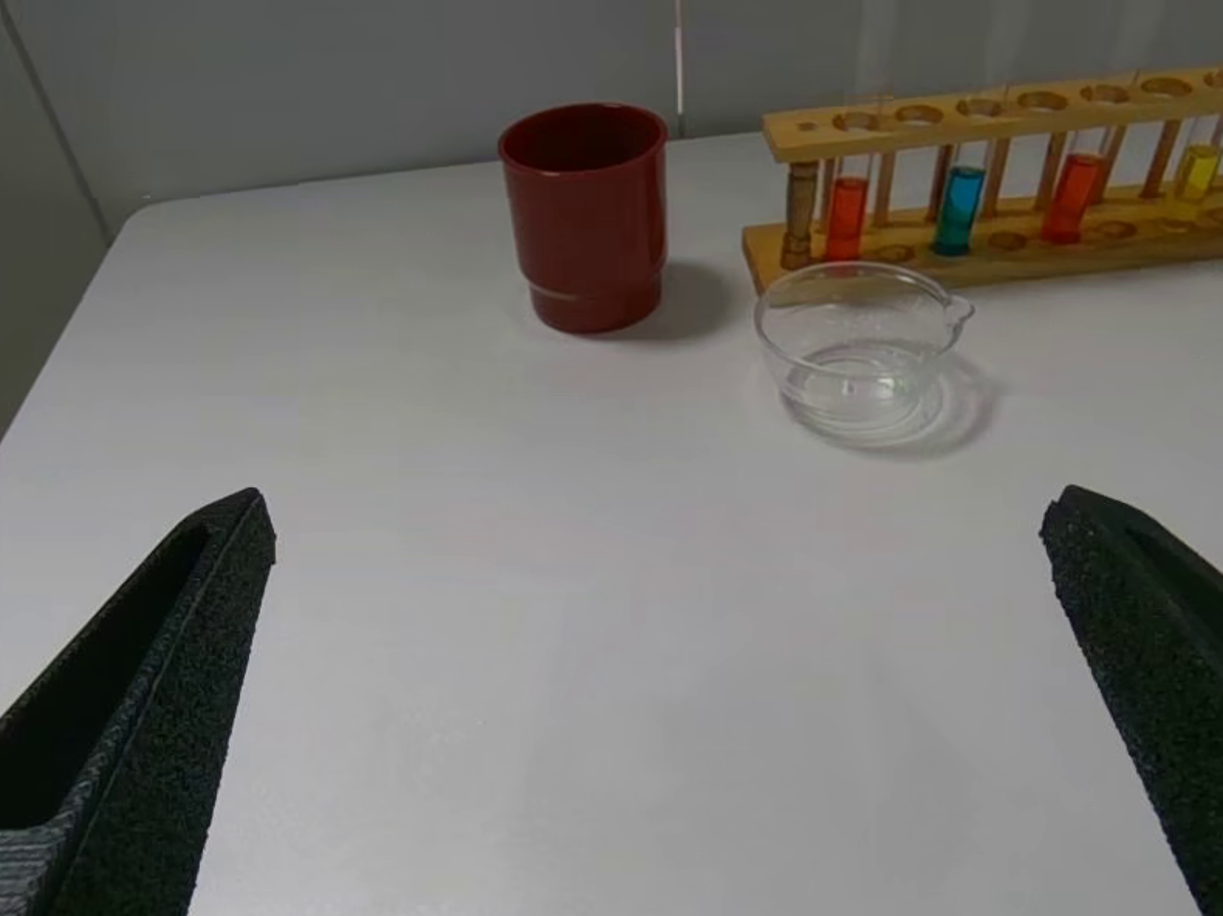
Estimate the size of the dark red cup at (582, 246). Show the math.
Physical span ≈ 11.5 cm
Edge pixels: (582, 104), (582, 331)
Span in the image = 331 - 104 = 227 px
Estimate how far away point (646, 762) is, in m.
0.330
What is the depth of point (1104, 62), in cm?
65.3
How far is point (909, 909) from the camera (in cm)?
28.6
